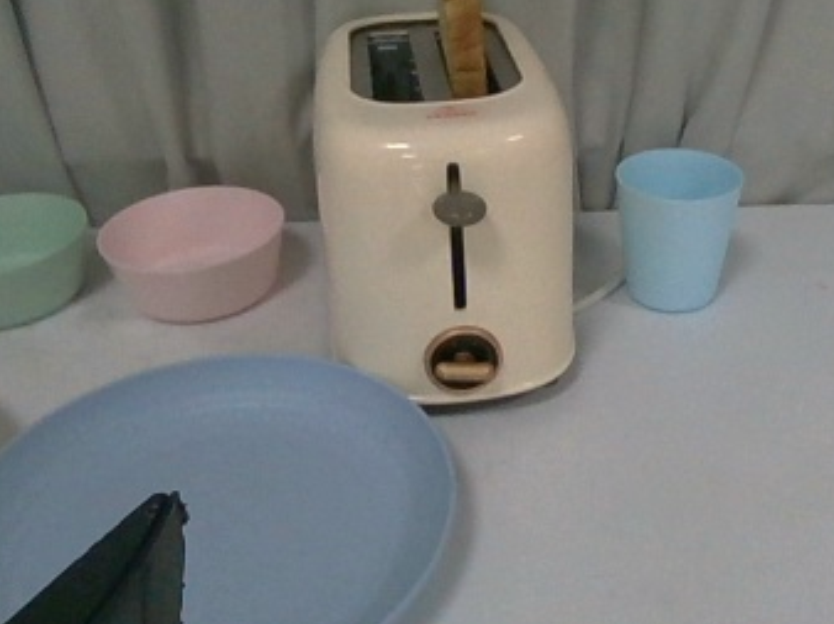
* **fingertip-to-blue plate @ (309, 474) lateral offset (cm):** left by 8.8
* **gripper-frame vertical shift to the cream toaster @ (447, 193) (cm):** down by 12.6
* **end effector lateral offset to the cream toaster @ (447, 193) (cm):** left by 1.8
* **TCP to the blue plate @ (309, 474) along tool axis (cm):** 30.0
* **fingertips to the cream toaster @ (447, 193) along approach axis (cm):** 34.1
